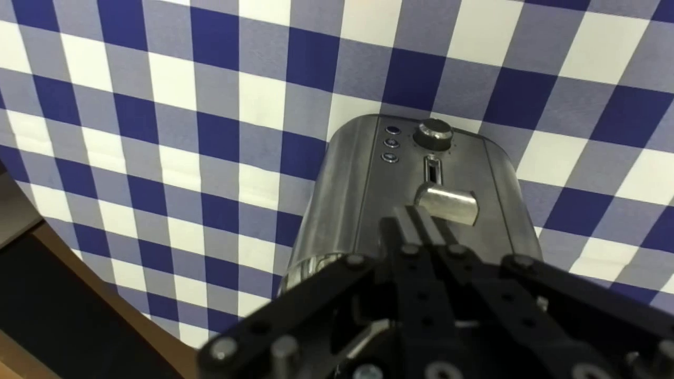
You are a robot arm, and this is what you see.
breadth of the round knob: 2.5 centimetres
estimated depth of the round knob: 26.2 centimetres
